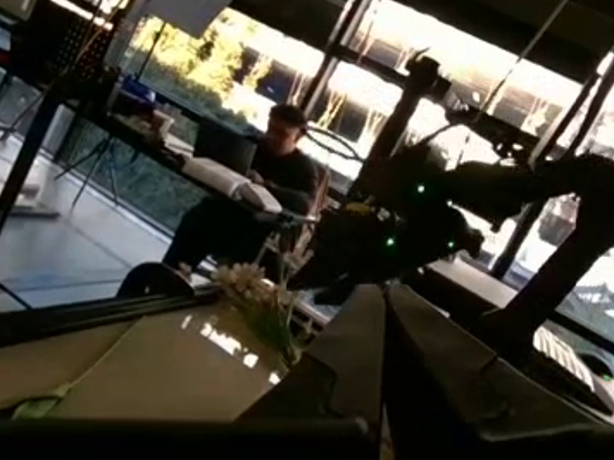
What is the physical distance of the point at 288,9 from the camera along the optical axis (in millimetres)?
2543

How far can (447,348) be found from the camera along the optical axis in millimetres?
76

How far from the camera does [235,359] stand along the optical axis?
0.65m

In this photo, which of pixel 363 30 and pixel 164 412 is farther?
pixel 363 30

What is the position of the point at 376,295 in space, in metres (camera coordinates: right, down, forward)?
(0.012, 0.012, 0.099)

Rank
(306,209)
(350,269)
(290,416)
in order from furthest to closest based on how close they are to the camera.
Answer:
(306,209) > (350,269) > (290,416)

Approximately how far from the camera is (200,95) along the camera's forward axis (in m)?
2.73

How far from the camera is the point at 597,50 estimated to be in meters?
2.12

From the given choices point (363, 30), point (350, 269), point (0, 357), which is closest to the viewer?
point (0, 357)

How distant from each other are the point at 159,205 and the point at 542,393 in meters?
2.85

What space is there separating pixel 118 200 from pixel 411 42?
5.410ft

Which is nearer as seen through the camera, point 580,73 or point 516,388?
point 516,388

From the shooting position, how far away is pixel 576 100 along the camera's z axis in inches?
84.38

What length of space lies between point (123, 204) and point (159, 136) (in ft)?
3.95

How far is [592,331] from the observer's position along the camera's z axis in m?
2.38

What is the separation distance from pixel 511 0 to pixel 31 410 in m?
2.28

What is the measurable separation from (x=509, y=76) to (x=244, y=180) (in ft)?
4.23

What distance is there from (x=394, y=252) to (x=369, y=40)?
1995 mm

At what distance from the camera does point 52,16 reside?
6.953ft

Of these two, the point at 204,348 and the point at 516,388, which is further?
the point at 204,348

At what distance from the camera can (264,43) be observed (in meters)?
2.60

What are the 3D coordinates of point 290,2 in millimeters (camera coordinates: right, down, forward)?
(-75, -1047, 2537)

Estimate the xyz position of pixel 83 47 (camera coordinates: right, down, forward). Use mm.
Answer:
(-820, -672, 2042)
